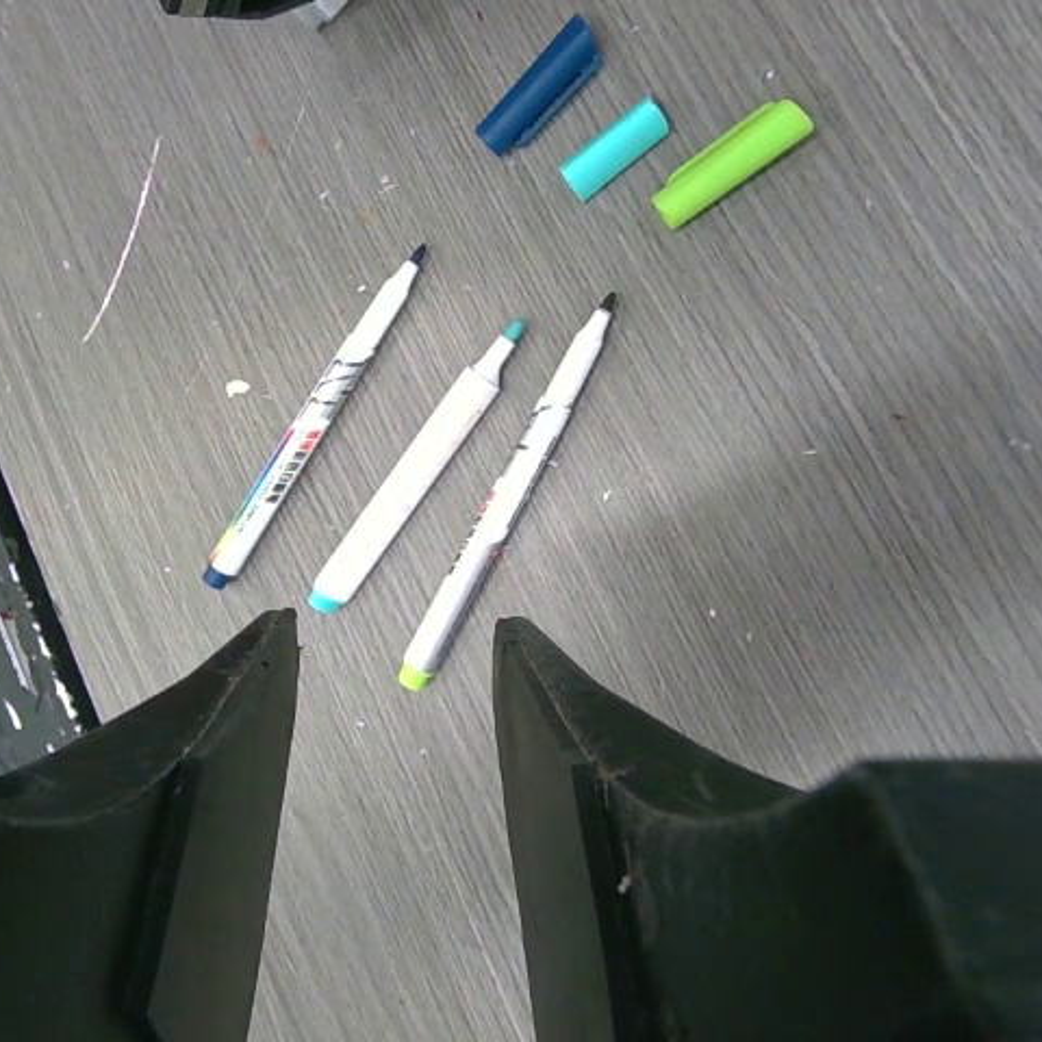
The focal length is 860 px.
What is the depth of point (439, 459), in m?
0.266
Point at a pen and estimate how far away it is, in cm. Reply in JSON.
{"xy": [511, 493], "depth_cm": 25.4}
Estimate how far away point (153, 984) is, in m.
0.069
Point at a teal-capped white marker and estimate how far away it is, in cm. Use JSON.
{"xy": [472, 391], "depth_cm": 25.8}
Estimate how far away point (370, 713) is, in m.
0.286
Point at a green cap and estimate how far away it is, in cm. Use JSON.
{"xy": [776, 129], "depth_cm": 22.0}
